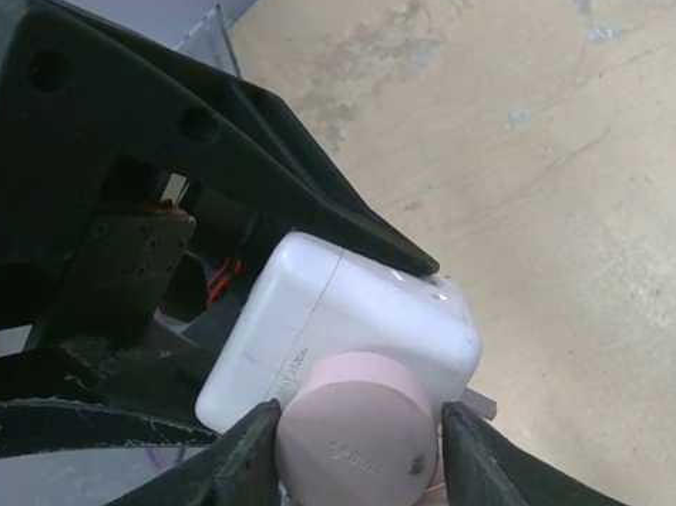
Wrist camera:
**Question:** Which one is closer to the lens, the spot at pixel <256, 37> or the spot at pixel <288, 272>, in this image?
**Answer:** the spot at pixel <288, 272>

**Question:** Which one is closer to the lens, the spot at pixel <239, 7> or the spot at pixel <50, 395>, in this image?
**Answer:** the spot at pixel <50, 395>

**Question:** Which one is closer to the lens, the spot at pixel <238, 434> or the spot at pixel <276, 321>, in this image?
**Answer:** the spot at pixel <238, 434>

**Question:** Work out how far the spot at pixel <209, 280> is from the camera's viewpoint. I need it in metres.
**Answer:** 0.490 m

